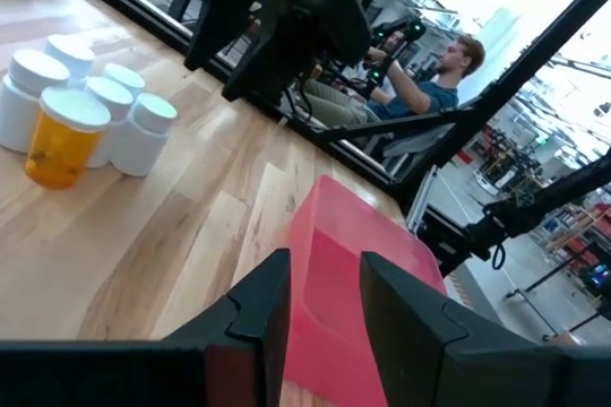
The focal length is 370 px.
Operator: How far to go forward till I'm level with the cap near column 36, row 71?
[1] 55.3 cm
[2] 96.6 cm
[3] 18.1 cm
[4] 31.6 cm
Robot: [3] 18.1 cm
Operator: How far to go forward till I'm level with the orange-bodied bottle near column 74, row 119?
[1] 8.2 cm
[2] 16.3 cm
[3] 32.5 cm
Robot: [2] 16.3 cm
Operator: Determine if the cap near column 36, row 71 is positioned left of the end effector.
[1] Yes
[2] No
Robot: [1] Yes
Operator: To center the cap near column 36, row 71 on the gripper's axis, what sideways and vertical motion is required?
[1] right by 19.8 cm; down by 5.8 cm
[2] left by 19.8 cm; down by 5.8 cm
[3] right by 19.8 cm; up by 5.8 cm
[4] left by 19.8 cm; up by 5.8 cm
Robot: [4] left by 19.8 cm; up by 5.8 cm
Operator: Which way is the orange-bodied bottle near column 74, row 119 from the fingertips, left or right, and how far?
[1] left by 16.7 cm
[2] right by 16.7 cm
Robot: [1] left by 16.7 cm
